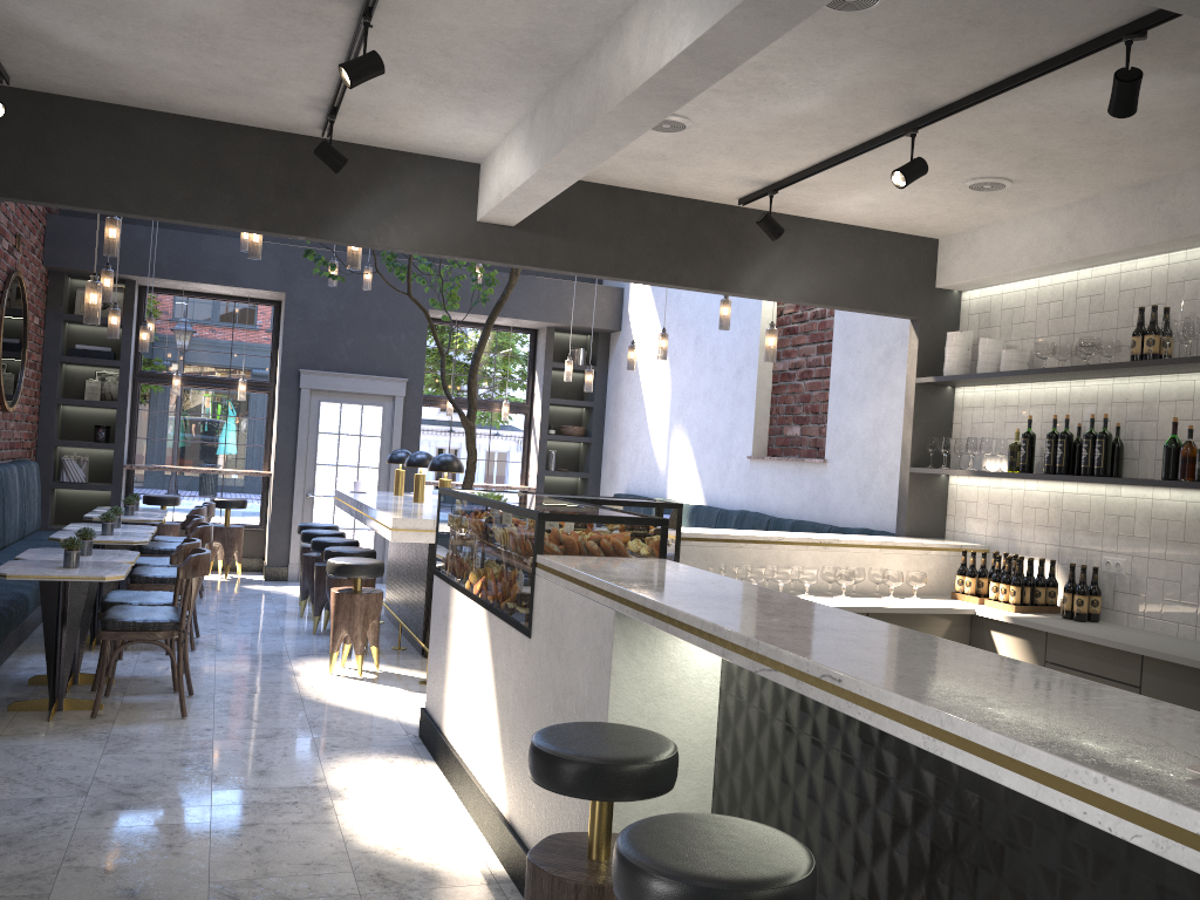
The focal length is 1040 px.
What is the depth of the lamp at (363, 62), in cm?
357.2
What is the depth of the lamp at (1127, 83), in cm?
331.9
